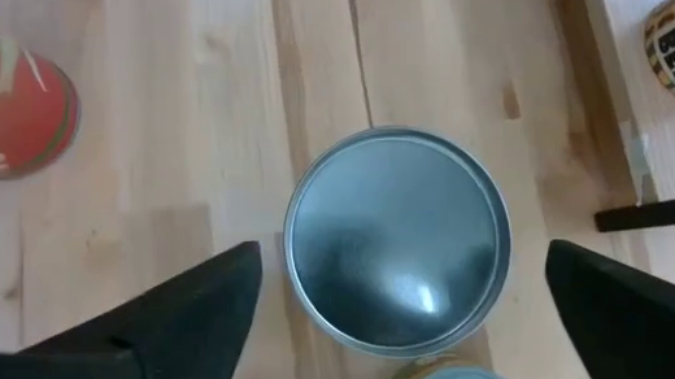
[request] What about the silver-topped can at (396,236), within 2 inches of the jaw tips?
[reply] Yes.
